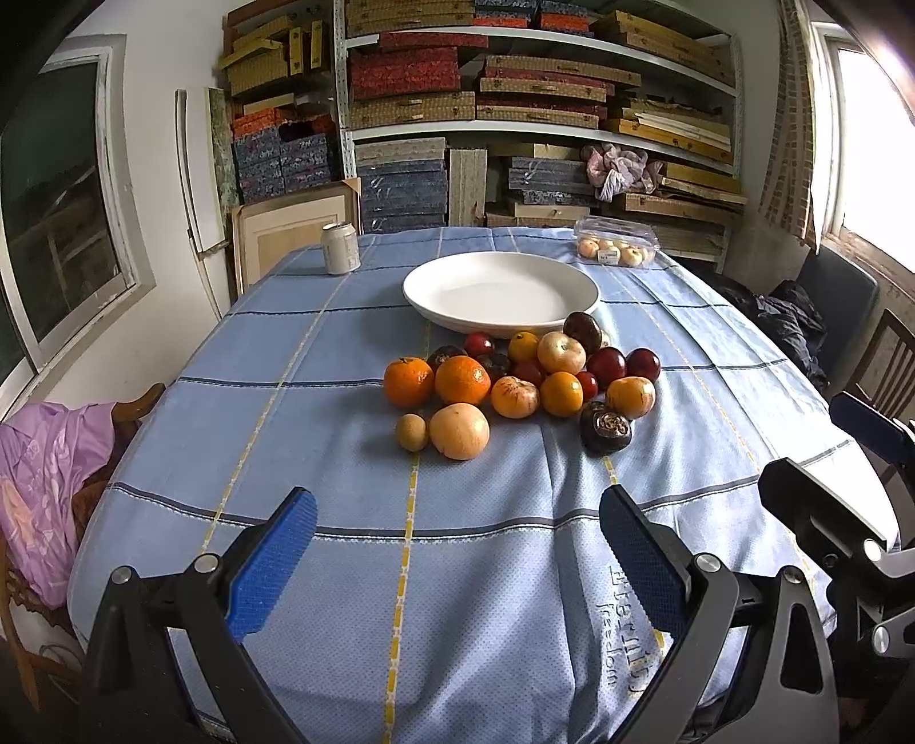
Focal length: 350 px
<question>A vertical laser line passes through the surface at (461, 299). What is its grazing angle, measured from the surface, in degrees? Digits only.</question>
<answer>89</answer>
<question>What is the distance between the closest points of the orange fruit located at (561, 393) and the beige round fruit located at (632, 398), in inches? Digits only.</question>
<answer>1.0</answer>
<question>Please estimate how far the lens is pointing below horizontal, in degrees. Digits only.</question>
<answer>37</answer>
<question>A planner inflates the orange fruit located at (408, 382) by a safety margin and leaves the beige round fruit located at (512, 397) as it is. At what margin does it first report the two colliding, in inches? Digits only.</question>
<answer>2.0</answer>
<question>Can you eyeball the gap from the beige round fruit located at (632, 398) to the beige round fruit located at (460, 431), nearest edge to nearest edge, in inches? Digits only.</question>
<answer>4.3</answer>
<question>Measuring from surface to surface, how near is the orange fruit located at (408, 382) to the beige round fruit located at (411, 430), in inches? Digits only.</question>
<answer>1.2</answer>
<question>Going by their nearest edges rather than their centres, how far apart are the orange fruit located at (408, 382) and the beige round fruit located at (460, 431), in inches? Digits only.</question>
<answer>1.3</answer>
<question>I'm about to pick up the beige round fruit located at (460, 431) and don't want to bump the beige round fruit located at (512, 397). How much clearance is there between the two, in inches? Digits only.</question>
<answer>0.9</answer>
